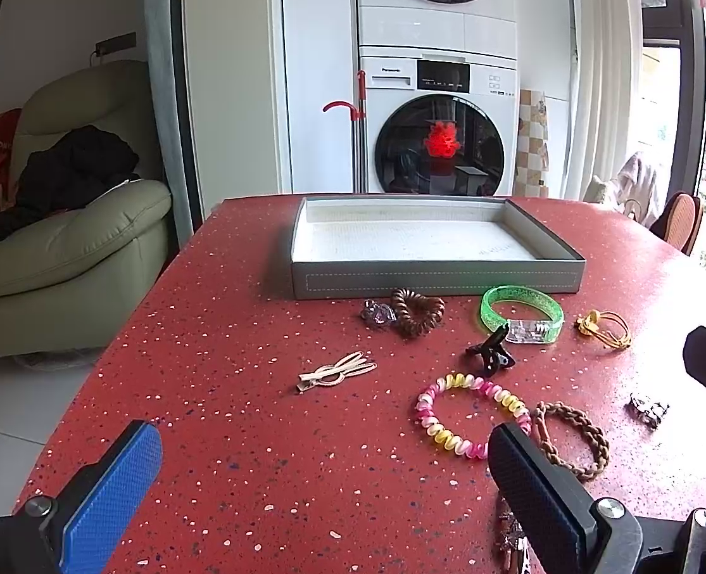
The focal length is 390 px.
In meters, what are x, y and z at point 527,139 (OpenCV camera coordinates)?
(0.709, -0.596, 1.388)

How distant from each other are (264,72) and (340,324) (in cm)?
94.4

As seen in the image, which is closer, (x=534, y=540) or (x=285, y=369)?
(x=534, y=540)

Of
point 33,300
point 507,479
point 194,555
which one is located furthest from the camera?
point 33,300

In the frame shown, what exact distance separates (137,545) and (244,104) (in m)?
1.109

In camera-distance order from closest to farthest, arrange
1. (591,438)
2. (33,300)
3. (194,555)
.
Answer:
1. (194,555)
2. (591,438)
3. (33,300)

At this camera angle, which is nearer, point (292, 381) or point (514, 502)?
point (514, 502)

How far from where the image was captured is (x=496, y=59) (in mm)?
1186

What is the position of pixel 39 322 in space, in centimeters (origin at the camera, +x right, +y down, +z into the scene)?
(-91.1, 9.0, 87.0)

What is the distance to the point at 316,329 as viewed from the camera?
30.8 centimetres

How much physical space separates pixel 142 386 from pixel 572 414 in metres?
0.294

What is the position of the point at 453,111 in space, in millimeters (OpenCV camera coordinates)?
(372, -638, 1288)

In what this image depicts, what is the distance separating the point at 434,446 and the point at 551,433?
0.077m

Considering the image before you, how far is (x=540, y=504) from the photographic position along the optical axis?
0.075 metres

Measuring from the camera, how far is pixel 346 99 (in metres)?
1.299

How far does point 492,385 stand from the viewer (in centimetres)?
23.6

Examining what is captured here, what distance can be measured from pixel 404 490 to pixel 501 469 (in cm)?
9.7

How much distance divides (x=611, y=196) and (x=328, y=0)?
1.110 meters

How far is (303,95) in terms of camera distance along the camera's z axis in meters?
1.286

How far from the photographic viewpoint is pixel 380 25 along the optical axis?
1.137 m

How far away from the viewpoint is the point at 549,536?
0.067 metres

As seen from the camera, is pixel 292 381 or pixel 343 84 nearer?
pixel 292 381

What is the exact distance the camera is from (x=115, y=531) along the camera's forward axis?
0.067m
